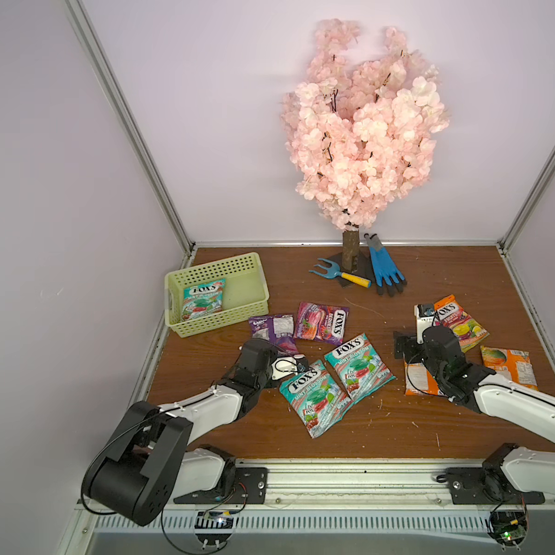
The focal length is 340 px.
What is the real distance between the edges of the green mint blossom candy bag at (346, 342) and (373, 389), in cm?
14.5
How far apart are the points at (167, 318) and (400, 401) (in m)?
0.679
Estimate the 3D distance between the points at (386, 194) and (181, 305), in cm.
73.2
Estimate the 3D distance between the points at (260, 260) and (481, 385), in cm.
73.2
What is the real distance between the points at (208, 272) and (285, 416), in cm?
52.5
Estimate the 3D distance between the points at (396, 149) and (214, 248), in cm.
79.9
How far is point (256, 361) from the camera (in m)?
0.708
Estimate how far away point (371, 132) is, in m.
0.668
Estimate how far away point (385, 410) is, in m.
0.857
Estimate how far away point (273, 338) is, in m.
0.959
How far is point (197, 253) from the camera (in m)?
1.238
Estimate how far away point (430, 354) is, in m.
0.677
